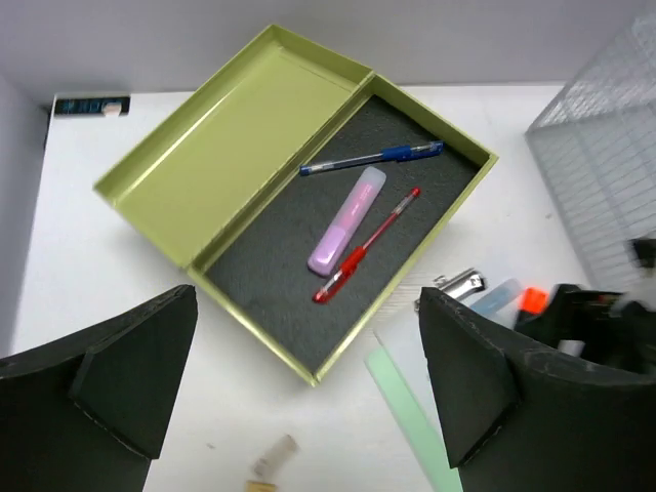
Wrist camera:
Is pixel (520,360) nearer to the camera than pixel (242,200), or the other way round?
From the camera's viewpoint, the closer of pixel (242,200) and pixel (520,360) is pixel (520,360).
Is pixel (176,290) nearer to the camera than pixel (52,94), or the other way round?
From the camera's viewpoint, the closer of pixel (52,94) and pixel (176,290) is pixel (176,290).
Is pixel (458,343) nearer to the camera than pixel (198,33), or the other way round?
From the camera's viewpoint, the closer of pixel (198,33) and pixel (458,343) is pixel (458,343).
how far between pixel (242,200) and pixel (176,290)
The direct distance between pixel (242,200) and pixel (176,290) works out to 287 millimeters.
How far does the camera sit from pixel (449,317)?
The range from the camera to pixel (449,317) is 114 millimeters.
